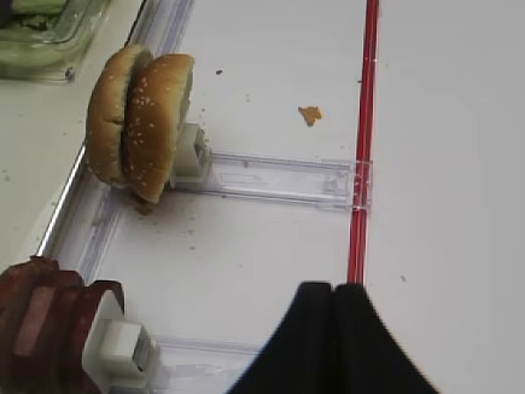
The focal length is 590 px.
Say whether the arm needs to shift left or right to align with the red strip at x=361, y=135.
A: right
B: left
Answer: A: right
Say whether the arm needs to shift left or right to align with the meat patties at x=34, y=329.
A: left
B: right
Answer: A: left
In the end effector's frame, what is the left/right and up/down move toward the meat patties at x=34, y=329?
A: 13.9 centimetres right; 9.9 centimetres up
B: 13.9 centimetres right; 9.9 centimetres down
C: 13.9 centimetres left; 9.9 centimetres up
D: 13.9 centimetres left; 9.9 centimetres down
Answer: D: 13.9 centimetres left; 9.9 centimetres down
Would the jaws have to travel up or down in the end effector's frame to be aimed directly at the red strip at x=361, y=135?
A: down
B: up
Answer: A: down
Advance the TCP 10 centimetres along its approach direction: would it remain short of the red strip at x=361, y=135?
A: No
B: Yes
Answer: B: Yes
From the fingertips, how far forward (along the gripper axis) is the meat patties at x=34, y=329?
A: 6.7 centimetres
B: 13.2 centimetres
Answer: B: 13.2 centimetres
